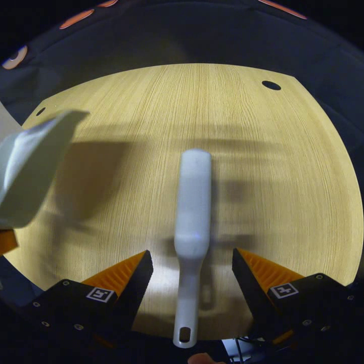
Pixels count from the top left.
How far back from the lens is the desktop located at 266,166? 0.199 m
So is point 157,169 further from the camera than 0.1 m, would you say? yep
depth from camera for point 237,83 0.283 m
